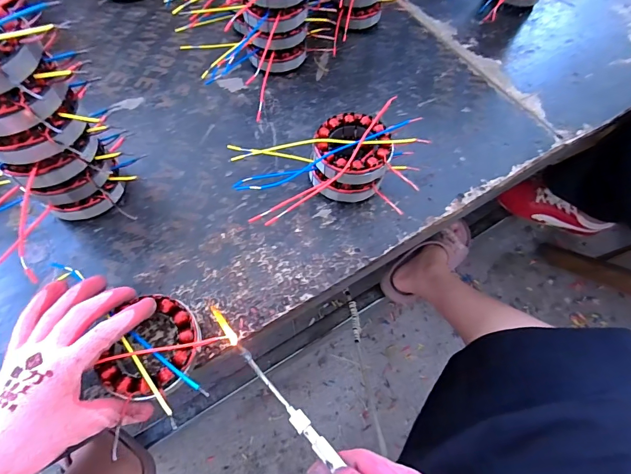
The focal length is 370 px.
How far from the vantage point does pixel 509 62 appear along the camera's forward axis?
0.574 meters

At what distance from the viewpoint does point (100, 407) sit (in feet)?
0.948

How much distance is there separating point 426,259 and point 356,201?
35.8 cm

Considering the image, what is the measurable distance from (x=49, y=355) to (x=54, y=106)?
0.194 meters

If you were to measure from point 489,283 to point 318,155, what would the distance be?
781mm

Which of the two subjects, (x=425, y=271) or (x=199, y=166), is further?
(x=425, y=271)

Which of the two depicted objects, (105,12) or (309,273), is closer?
(309,273)

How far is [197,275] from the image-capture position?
38.3 centimetres

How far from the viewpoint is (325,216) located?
1.395 feet

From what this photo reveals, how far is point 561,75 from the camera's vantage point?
0.553 m

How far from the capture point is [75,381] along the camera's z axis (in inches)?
10.79

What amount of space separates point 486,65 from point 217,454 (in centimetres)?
88.4

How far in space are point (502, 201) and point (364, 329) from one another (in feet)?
1.495

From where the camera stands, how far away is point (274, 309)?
37.3 cm

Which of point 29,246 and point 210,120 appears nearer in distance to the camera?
point 29,246

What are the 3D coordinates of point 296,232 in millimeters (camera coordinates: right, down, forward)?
(-22, -6, 413)

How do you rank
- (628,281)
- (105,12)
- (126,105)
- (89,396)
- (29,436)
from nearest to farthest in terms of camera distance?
(29,436) < (89,396) < (126,105) < (105,12) < (628,281)

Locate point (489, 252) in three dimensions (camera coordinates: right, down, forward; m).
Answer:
(0.468, 0.039, 1.022)

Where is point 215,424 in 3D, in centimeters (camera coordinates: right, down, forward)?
(-21.8, 40.1, 80.8)

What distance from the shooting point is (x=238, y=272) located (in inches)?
15.23

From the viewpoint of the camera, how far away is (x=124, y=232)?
0.396 m

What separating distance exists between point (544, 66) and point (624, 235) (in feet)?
2.384

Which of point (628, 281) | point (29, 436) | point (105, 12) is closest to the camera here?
point (29, 436)
